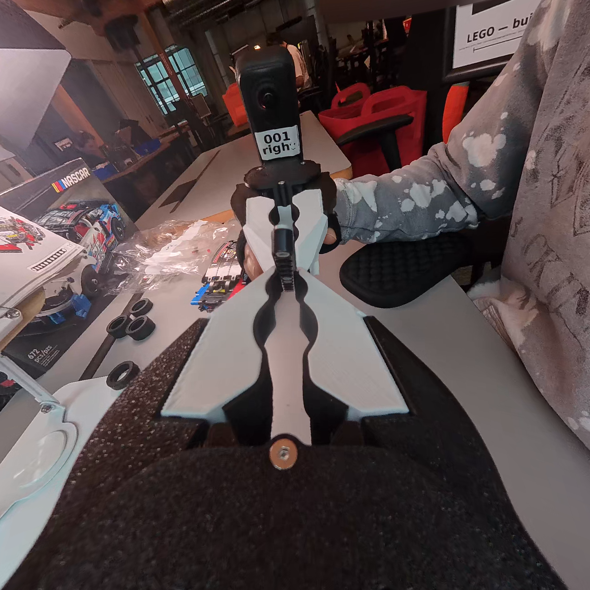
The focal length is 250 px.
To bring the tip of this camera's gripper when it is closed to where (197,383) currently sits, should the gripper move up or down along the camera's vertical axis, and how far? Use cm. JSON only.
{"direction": "down", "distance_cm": 4.0}

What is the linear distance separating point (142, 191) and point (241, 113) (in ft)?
5.519

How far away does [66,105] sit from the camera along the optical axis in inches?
120.56

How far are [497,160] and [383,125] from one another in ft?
2.042

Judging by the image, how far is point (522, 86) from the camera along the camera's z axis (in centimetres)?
24.2

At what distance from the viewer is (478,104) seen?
291 mm

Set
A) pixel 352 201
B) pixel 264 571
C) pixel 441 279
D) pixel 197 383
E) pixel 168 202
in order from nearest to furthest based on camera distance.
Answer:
pixel 264 571, pixel 197 383, pixel 352 201, pixel 441 279, pixel 168 202

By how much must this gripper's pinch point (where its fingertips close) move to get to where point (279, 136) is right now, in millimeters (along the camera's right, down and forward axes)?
(-14, -130, 74)

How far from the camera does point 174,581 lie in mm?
37

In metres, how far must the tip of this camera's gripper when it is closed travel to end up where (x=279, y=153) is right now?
0.154

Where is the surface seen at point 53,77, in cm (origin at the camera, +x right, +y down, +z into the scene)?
(-40.8, -36.8, 41.9)

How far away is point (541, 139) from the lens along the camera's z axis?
0.724 feet

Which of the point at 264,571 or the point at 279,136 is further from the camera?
the point at 279,136

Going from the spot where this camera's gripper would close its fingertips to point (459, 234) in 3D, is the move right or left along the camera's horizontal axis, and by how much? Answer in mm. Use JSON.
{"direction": "right", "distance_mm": 231}

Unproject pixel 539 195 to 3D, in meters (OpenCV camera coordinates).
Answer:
(0.221, -0.090, 0.224)

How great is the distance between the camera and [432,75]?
0.824 metres

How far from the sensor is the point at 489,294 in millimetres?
330

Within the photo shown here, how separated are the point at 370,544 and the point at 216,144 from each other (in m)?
3.460

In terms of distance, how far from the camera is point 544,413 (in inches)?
7.98

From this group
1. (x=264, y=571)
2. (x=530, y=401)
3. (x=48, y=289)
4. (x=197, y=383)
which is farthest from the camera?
(x=48, y=289)

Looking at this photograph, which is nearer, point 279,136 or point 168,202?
point 279,136

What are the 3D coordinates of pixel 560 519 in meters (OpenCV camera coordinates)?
(0.175, 0.148, 0.163)

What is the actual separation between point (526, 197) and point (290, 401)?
316 mm

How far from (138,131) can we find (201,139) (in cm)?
102.4

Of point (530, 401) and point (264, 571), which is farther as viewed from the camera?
point (530, 401)

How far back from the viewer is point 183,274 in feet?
1.873

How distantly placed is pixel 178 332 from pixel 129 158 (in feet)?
10.829
